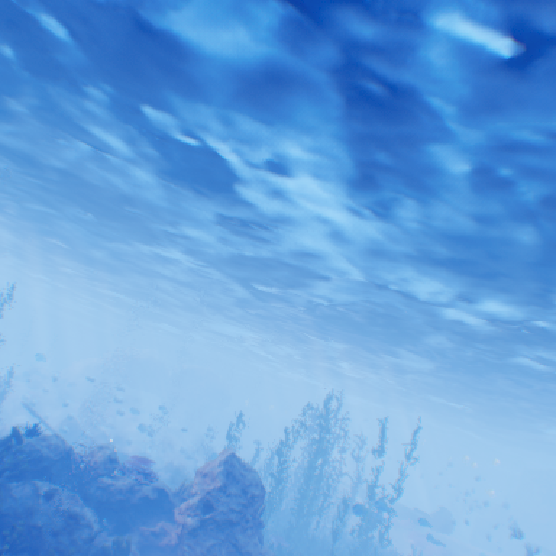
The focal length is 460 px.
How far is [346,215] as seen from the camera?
15.0m

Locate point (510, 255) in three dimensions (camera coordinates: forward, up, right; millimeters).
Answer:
(14336, 548, 6734)

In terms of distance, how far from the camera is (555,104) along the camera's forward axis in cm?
906

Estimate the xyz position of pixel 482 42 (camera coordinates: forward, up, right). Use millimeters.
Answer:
(8349, 3742, 3276)

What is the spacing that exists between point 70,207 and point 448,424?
48708mm

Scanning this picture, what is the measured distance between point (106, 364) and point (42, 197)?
30277 mm

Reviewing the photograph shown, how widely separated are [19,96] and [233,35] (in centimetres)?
839

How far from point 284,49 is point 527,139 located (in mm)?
5117

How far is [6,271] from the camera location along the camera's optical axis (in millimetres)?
51328

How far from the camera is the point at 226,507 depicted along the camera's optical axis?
12.4 m

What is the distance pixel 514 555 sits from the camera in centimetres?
4379

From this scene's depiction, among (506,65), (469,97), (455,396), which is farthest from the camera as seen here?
(455,396)

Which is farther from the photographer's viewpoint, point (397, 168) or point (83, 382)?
point (83, 382)

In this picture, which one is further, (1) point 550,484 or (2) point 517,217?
(1) point 550,484

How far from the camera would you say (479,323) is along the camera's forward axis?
20291mm

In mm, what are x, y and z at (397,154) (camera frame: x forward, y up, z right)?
(11583, 2817, 2747)

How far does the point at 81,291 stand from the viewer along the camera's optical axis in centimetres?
4761

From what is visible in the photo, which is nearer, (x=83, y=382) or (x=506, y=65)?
(x=506, y=65)

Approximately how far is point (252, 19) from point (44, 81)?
285 inches

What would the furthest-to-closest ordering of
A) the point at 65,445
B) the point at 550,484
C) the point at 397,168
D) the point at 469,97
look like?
the point at 550,484 > the point at 65,445 > the point at 397,168 > the point at 469,97

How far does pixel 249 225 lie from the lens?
18025mm

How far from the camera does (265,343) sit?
41.9m

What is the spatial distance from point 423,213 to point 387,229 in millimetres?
1637
